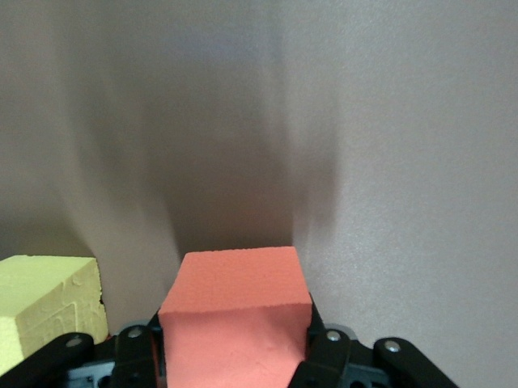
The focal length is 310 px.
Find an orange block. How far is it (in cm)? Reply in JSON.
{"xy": [235, 314], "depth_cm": 11.6}
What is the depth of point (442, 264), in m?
0.174
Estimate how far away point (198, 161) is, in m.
0.173
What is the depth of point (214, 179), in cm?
17.5
